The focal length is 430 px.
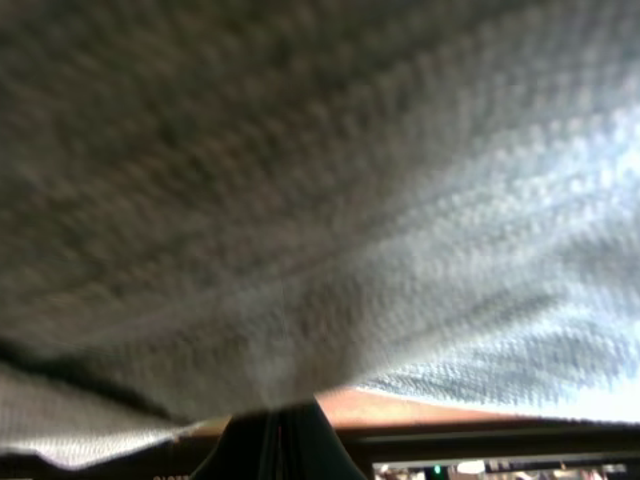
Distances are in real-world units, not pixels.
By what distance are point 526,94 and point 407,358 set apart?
0.187 ft

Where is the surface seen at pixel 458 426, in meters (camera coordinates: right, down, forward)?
(0.075, 0.102, 0.242)

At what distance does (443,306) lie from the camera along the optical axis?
83 mm

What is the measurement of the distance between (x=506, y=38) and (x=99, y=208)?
0.174 feet

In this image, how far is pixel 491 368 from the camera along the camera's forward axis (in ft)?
0.358

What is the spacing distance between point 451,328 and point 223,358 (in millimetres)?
45

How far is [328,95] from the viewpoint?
5.1 cm

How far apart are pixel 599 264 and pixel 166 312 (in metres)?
0.078

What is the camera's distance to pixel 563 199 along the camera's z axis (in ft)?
0.232

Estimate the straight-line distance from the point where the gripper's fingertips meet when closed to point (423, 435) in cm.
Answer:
18.2

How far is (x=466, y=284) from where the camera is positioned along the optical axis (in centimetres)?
8.1

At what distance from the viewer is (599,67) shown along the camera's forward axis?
0.180ft

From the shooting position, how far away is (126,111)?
0.047m

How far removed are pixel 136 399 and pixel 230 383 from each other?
0.062 feet

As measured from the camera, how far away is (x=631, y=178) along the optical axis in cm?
7.0

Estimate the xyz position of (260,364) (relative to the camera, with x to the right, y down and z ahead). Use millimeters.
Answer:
(-12, 24, 83)

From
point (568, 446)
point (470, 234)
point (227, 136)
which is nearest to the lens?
point (227, 136)

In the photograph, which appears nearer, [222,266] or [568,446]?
[222,266]

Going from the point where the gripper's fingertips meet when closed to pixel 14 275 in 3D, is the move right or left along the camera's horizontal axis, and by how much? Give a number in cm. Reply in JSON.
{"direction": "left", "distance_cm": 3.4}

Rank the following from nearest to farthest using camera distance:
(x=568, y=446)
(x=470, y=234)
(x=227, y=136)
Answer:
1. (x=227, y=136)
2. (x=470, y=234)
3. (x=568, y=446)

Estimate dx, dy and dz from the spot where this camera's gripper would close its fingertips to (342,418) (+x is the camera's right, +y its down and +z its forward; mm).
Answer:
(20, 56, 125)

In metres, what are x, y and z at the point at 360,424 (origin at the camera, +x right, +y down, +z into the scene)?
(0.021, 0.097, 0.230)

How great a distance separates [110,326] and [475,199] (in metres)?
0.061

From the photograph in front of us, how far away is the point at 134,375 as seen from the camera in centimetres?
7.8

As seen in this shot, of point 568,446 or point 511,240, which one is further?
point 568,446

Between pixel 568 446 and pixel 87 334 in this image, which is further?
pixel 568 446

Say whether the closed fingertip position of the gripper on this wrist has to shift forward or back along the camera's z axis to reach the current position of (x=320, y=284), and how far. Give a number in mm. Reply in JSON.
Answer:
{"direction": "back", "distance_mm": 23}
